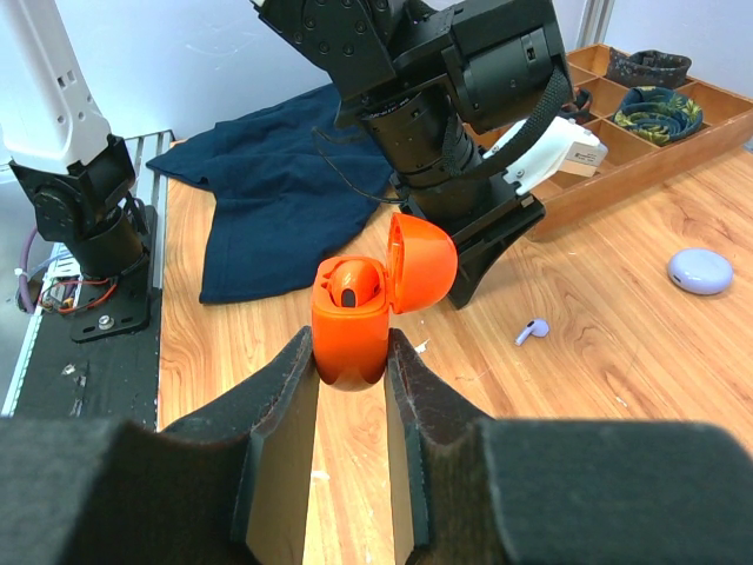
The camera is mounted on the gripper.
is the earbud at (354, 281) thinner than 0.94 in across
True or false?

true

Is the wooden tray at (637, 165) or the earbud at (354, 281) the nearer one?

The earbud is in front.

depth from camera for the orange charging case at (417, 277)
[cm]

Depth: 11.0 cm.

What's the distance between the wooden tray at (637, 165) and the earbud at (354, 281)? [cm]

It's about 48.1 cm.

